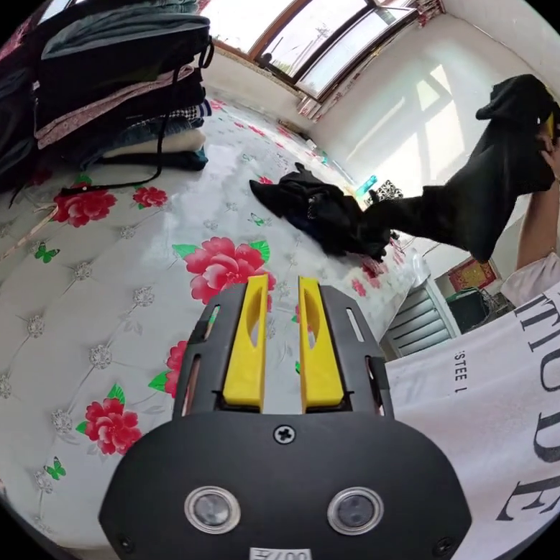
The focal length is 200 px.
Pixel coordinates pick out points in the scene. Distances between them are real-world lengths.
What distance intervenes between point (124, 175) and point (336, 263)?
81.4cm

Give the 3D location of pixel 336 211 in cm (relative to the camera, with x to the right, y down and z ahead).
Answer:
(24.9, -30.6, 85.2)

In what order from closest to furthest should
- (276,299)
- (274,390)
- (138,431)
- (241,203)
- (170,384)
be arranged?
(138,431) < (170,384) < (274,390) < (276,299) < (241,203)

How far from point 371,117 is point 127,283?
2.73 metres

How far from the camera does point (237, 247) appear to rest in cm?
53.7

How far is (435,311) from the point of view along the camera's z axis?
1692mm

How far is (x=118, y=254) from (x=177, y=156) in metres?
0.41

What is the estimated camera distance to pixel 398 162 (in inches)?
69.04

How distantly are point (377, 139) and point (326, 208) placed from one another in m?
1.87

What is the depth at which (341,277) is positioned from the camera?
767 millimetres

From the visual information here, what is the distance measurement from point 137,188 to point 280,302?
503 mm

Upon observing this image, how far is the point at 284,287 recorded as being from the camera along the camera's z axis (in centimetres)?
55.3

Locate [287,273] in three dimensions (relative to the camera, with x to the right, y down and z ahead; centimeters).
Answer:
(2.1, -2.0, 59.3)

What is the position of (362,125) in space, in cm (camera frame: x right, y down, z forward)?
(96.2, -182.8, 184.7)

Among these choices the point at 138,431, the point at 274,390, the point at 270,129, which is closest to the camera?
the point at 138,431

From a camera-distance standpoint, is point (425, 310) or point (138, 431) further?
point (425, 310)

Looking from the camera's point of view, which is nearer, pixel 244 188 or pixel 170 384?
pixel 170 384

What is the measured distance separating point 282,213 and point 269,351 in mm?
547

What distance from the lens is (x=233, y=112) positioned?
1.32m

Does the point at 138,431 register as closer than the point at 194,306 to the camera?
Yes

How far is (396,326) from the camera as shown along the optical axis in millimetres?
2109

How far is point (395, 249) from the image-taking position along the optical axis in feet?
5.51

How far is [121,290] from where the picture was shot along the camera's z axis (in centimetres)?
30.9
